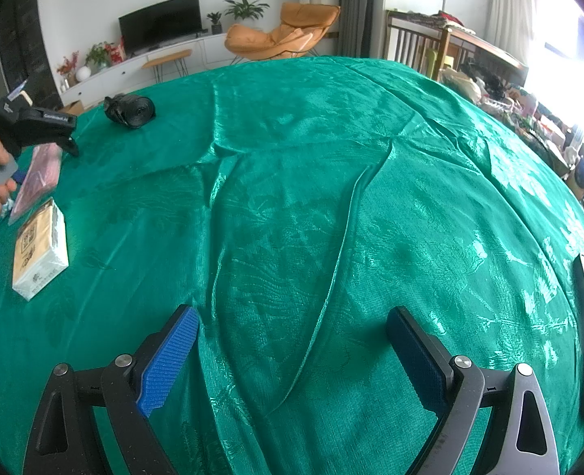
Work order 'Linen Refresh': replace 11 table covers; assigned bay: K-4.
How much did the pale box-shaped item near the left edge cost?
Its cost cannot be determined from the photo.
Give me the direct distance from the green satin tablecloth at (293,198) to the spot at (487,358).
151 millimetres or so.
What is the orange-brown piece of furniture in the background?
A lounge chair.
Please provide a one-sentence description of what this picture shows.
Two black gripper fingers with blue pads extend over a table covered in shiny green fabric, with a few items and another gripper at the left and a furnished room in the background.
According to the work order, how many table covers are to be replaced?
11 table covers.
